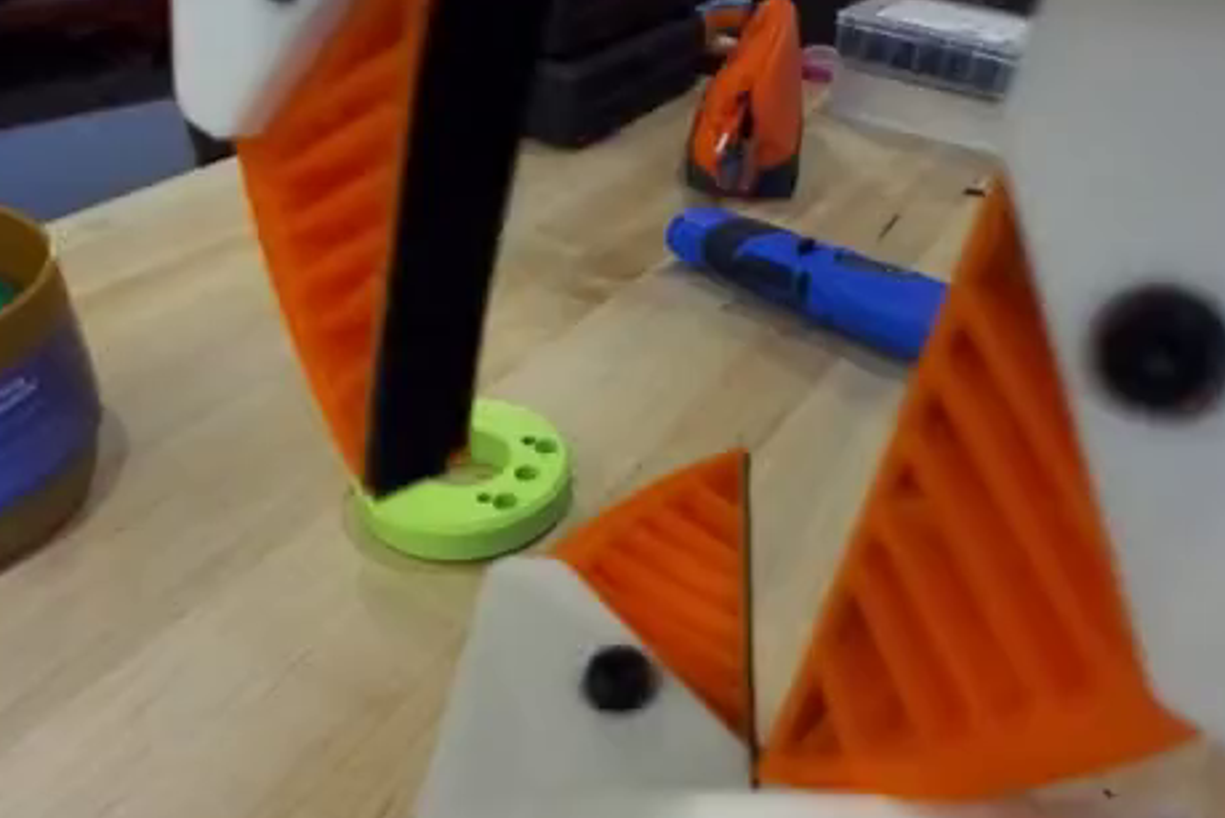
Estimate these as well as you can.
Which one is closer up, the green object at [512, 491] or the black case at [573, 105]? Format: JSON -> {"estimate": "green object"}
